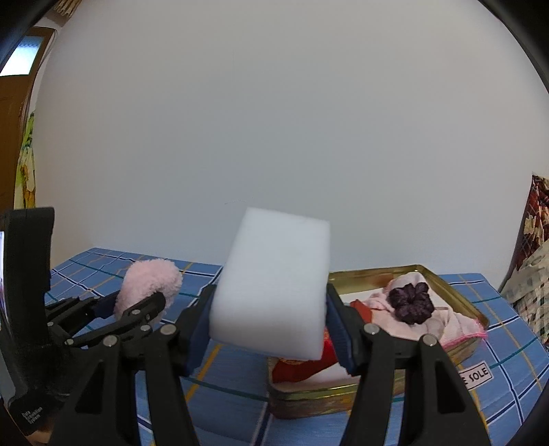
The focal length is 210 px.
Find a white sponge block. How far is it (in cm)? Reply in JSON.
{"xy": [269, 299], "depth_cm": 9.8}
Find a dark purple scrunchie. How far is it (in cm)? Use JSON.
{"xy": [410, 301], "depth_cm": 19.0}
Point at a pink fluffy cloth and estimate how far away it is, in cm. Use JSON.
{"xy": [155, 281], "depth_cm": 18.7}
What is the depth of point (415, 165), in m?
0.292
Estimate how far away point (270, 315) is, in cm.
9.4
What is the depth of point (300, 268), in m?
0.107
